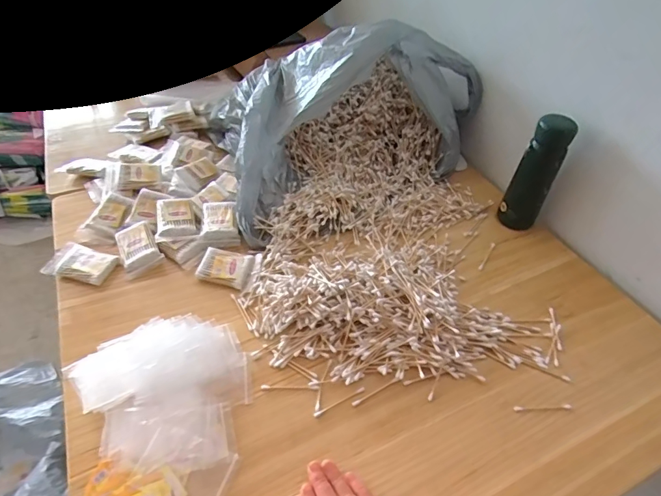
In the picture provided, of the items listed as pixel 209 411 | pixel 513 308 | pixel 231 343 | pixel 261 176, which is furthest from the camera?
pixel 261 176

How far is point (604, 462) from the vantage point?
46.2 cm

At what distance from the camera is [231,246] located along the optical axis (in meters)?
0.68

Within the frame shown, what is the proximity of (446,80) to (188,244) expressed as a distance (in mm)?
535

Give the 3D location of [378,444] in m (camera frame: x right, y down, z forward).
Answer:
(0.054, 0.220, 0.474)

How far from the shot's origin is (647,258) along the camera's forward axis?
1.876 ft

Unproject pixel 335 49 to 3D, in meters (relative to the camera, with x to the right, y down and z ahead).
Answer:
(0.009, -0.352, 0.756)

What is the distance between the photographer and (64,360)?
1.746 feet

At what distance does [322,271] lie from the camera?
58.8cm

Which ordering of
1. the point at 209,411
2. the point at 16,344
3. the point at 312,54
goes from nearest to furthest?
1. the point at 209,411
2. the point at 312,54
3. the point at 16,344

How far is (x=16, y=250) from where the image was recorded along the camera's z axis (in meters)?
1.31

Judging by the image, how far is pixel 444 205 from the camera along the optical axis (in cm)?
72.4

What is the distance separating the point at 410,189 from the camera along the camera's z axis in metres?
0.76

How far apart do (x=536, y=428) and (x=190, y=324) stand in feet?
1.44

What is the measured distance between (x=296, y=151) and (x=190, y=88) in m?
0.40

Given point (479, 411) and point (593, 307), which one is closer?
point (479, 411)

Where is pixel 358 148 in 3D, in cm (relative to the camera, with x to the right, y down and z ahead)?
(5.3, -19.0, 81.3)

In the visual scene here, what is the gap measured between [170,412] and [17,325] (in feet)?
3.29

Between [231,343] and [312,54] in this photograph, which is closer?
[231,343]

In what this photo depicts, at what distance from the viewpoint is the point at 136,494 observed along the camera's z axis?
1.393ft

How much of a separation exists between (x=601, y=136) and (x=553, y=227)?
16.3 cm

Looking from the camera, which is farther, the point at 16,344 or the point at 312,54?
the point at 16,344

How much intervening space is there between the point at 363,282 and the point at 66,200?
552 mm
